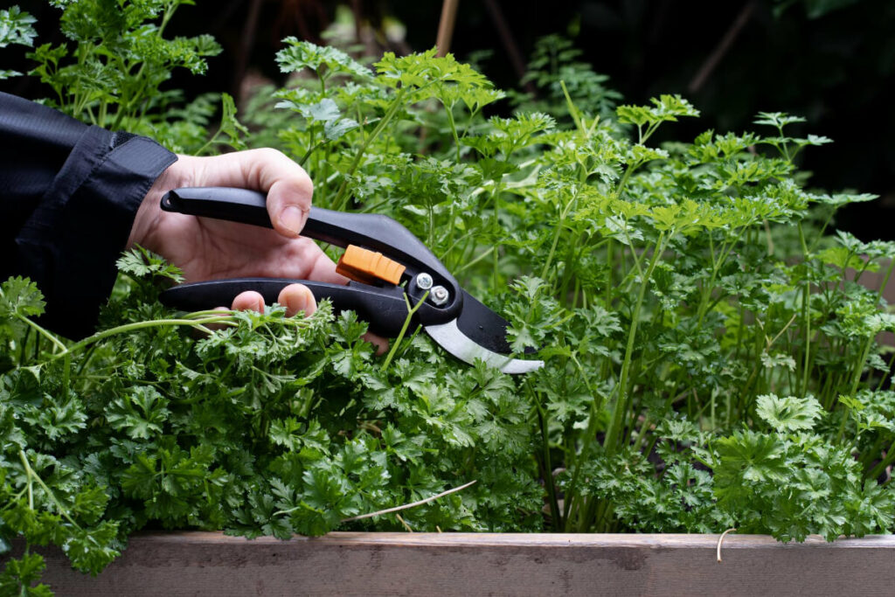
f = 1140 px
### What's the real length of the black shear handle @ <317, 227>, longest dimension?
6.0 inches

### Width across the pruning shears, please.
1.9 inches

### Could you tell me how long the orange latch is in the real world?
1.3 inches

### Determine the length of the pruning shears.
8.0 inches

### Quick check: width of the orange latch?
0.6 inches

